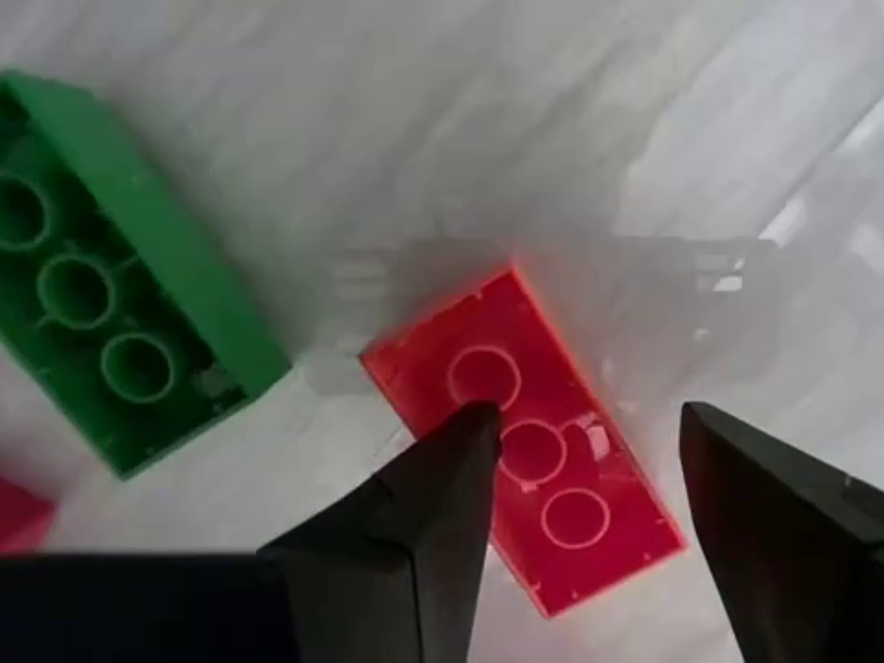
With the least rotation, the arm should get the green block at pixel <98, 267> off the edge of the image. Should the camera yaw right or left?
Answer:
right
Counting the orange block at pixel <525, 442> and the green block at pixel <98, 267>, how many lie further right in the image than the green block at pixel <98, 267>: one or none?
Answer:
one
